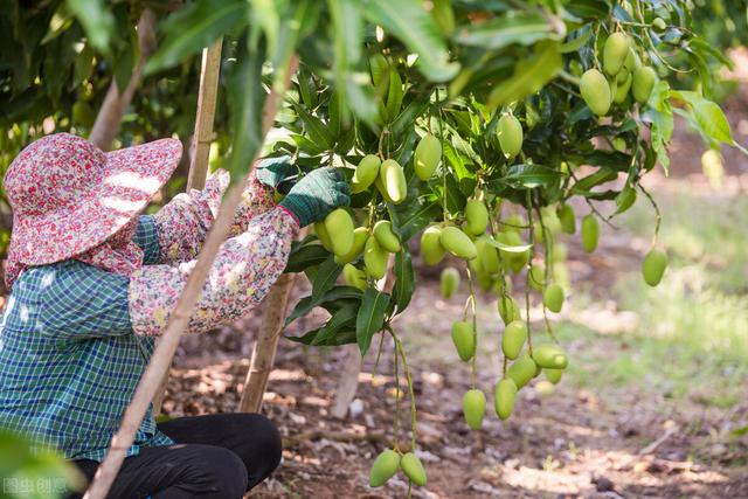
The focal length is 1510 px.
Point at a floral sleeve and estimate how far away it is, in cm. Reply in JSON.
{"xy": [222, 281], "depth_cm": 308.7}
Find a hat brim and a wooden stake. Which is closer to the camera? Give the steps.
Hat brim: pixel (97, 205), depth ~ 319.9 cm
Wooden stake: pixel (199, 147), depth ~ 360.9 cm
Compare the depths: 319.9 < 360.9
Answer: hat brim
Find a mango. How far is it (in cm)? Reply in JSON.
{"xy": [339, 230], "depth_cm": 314.2}
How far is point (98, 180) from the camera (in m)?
3.29
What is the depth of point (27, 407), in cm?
324.9
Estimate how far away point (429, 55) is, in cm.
236.4
